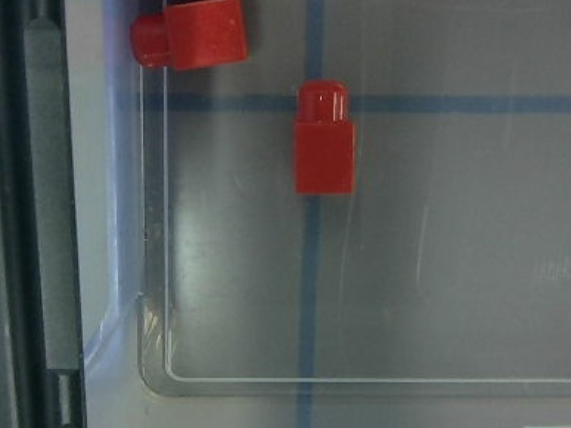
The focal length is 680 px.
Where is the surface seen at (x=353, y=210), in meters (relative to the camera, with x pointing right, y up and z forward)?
(0.040, 0.002, 0.405)

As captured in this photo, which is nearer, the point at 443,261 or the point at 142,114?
the point at 142,114

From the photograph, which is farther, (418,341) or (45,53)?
(418,341)

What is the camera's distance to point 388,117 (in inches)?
15.43

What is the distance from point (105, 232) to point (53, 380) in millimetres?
109

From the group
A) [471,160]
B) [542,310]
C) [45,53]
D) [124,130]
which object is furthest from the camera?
[542,310]

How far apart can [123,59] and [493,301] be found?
0.858ft

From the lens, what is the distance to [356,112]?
1.278 ft

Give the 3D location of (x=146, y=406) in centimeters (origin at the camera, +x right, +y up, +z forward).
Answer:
(-8.8, -12.2, 42.8)

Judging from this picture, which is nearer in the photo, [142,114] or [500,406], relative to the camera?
[142,114]

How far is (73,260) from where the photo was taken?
229 millimetres

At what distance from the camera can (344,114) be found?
35.8cm

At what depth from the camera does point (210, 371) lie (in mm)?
424

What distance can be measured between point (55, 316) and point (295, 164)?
0.161m

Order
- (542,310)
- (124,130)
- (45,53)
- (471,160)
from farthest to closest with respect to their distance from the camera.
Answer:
(542,310)
(471,160)
(124,130)
(45,53)

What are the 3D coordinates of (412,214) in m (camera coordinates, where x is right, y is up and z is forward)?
(0.075, 0.000, 0.408)

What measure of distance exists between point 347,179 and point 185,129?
97mm

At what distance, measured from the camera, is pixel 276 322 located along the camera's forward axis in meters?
0.419

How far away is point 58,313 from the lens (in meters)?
0.232

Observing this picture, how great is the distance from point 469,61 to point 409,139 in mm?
54

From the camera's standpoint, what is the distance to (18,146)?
21.2cm

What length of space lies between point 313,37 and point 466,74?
8.9 cm

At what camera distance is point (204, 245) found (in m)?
0.403
